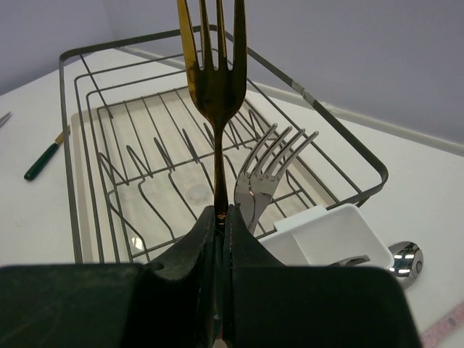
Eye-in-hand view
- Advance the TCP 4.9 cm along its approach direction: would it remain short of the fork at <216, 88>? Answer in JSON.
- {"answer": false}
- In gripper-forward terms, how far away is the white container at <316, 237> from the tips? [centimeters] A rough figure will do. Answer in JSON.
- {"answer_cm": 2}
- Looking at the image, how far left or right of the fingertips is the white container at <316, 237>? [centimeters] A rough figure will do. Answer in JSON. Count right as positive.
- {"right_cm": 7}
